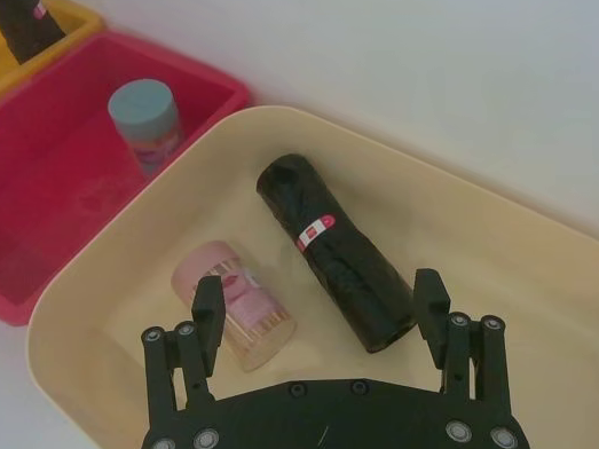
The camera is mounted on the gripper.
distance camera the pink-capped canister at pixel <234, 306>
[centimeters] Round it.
around 30cm
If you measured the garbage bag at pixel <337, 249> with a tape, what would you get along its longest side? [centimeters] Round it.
around 16cm
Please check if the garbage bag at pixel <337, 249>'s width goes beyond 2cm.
yes
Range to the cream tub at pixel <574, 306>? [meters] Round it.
around 0.30m
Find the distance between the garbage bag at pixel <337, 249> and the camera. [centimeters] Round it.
around 31cm
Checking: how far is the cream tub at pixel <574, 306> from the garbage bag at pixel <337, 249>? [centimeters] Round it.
around 16cm
